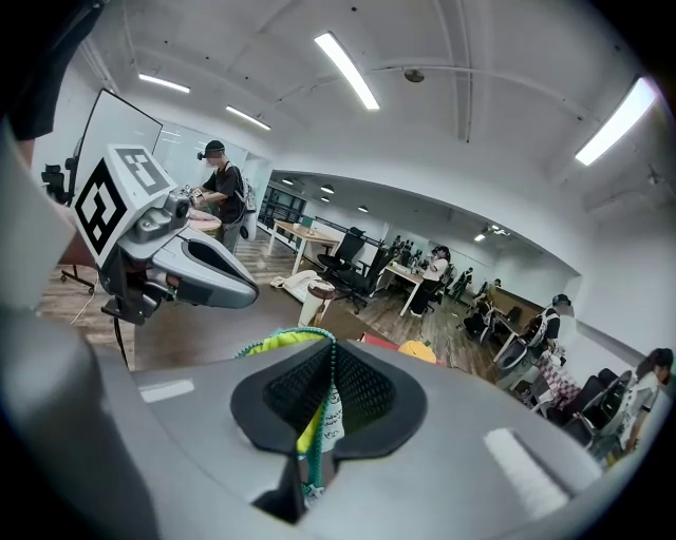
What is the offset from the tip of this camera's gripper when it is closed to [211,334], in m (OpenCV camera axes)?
(-0.339, 0.140, 0.245)

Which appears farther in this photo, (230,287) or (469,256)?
(469,256)

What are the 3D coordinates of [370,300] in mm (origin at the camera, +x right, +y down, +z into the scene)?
(614, 664, 2938)

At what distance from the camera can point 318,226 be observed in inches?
135.26

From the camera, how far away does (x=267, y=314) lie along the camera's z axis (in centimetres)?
53.4

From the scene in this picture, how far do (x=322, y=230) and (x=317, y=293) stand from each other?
3037mm

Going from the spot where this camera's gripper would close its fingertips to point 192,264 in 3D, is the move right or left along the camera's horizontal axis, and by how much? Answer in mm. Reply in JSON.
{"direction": "left", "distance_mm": 114}

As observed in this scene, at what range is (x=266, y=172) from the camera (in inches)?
175.24

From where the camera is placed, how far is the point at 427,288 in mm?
2748

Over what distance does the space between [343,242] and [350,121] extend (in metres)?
2.801

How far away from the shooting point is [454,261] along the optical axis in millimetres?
4897

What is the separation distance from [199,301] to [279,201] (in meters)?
6.423

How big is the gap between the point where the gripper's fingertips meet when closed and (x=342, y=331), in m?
0.550

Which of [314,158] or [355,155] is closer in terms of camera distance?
[355,155]

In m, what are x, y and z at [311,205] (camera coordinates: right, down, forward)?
(-1.051, -2.372, 6.050)

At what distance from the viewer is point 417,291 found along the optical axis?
2887 mm

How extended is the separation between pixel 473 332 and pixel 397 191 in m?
3.845

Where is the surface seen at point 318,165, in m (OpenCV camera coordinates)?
(-0.473, -2.466, 3.547)

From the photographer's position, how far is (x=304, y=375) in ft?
0.241

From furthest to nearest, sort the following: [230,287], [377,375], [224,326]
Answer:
[224,326] → [230,287] → [377,375]

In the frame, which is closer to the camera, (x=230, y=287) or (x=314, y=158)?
(x=230, y=287)

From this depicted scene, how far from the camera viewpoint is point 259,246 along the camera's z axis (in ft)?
11.592

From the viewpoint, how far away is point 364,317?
226.1cm

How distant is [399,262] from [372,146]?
261.0 cm

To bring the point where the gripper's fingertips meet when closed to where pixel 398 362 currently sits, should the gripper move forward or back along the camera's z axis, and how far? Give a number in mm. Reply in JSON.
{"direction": "back", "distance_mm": 38}

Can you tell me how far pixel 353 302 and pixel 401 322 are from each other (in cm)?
92.7

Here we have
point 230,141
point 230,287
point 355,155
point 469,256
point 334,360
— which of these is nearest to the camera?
point 334,360
